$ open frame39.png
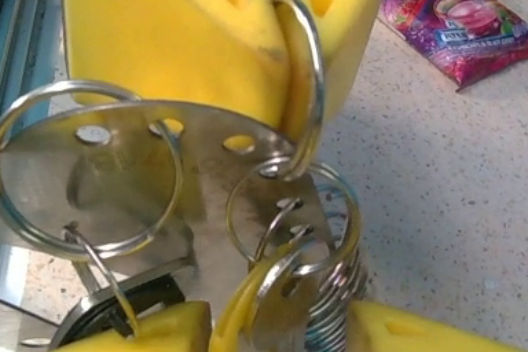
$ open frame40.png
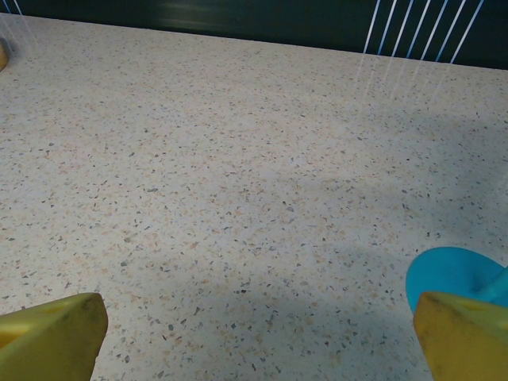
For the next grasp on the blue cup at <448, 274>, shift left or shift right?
right

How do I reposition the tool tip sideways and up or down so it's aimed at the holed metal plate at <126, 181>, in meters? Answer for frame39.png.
left by 0.02 and up by 0.03

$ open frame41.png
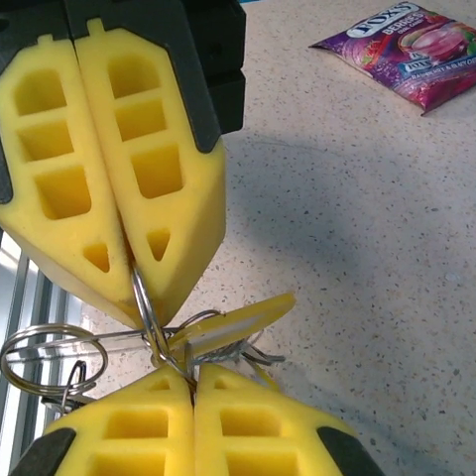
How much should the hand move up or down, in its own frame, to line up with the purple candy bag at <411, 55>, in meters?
up by 0.07

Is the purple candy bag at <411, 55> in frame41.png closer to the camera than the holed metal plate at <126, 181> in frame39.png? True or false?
False

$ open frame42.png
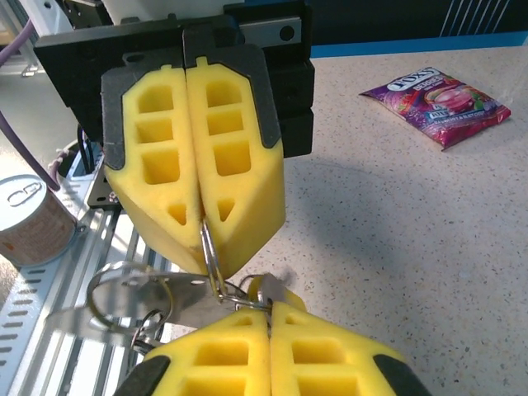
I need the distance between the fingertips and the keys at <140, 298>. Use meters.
0.05

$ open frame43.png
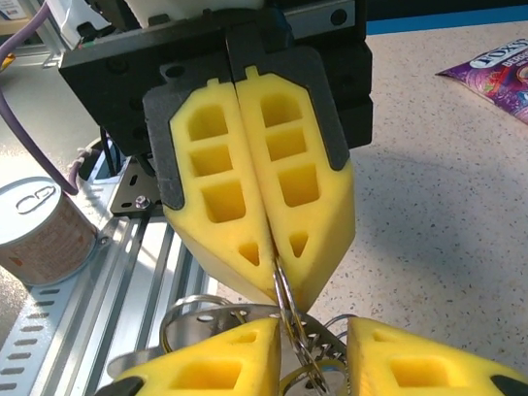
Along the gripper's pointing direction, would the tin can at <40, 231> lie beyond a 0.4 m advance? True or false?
False

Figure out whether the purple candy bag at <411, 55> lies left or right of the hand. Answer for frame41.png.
right

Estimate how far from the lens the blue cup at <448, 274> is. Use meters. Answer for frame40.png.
0.19

